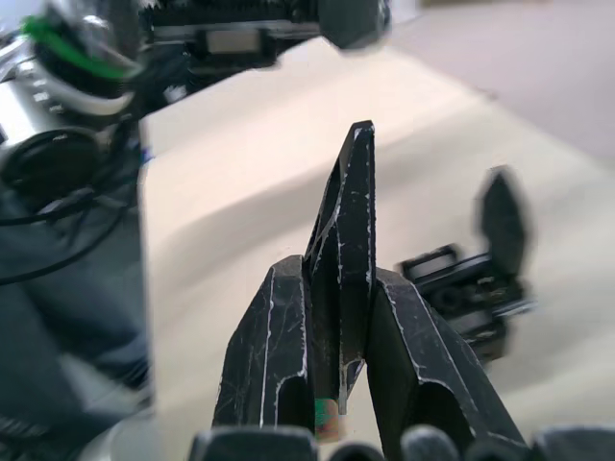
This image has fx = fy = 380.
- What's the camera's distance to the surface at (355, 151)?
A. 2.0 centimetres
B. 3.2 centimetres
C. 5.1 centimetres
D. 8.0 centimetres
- D.
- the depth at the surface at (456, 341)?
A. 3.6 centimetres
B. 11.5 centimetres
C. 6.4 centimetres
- C.
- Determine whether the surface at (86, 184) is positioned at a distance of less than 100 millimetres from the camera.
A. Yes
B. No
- B.
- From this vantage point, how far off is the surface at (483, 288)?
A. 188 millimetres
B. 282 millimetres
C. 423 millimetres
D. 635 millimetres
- A.
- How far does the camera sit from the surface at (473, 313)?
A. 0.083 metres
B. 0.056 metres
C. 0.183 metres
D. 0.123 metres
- C.
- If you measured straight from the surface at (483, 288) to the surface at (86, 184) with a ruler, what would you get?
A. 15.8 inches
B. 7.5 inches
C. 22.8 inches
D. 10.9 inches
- D.
